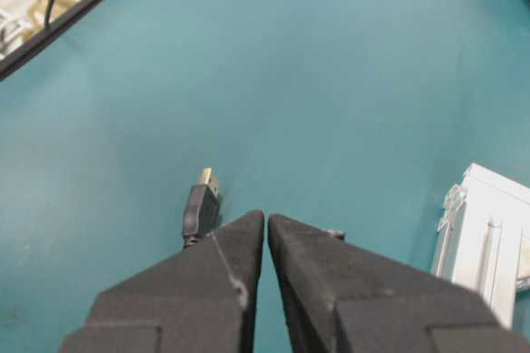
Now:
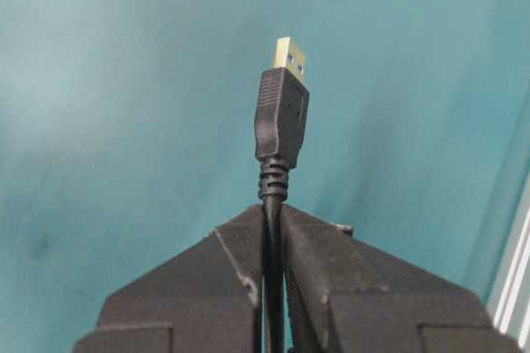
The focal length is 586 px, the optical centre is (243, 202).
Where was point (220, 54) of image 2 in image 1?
[182, 181]
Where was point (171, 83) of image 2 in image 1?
[141, 199]
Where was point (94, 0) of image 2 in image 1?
[84, 138]
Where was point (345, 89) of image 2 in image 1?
[282, 213]
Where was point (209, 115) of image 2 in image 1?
[171, 224]
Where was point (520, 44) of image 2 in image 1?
[417, 190]
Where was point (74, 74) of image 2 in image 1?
[63, 187]
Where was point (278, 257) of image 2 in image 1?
moved
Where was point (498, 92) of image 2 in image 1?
[404, 223]
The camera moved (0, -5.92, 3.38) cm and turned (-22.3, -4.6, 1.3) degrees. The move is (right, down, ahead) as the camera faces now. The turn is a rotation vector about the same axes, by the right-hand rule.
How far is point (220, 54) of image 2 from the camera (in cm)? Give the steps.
Match in image 1: (182, 181)
Lens distortion: small
Corrected for the turn = (182, 181) rotated by (22.3, 4.6, -1.3) degrees = (223, -61)
Disparity in y = -61 - 54 = -115 px
Pixels from centre = -61 - 202 = -263 px
Depth = (focal length * move down - pixels from centre * move ahead) / disparity = (586 * (-5.92) - (-263) * 3.38) / (-115) = (-3469.12 - (-888.94)) / (-115) = -2580.18 / (-115) = 22.4 cm
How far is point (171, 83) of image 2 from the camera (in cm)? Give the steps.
Match in image 1: (141, 199)
Lens distortion: small
Corrected for the turn = (141, 199) rotated by (22.3, 4.6, -1.3) degrees = (180, -38)
Disparity in y = -38 - 83 = -121 px
Pixels from centre = -38 - 202 = -240 px
Depth = (focal length * move down - pixels from centre * move ahead) / disparity = (586 * (-5.92) - (-240) * 3.38) / (-121) = (-3469.12 - (-811.2)) / (-121) = -2657.92 / (-121) = 22.0 cm
